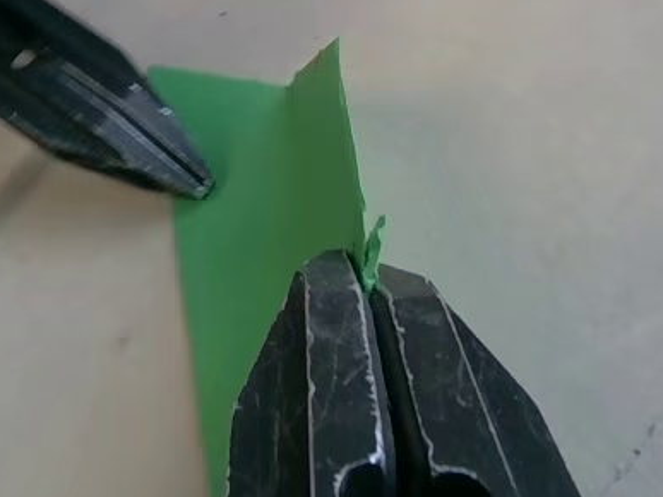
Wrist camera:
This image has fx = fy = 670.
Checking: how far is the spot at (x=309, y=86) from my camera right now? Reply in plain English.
The z-distance from the camera to the spot at (x=309, y=86) is 0.160 metres.
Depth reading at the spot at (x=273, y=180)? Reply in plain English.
The spot at (x=273, y=180) lies at roughly 0.155 metres from the camera.
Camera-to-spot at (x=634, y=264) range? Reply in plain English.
The spot at (x=634, y=264) sits 0.120 metres from the camera.
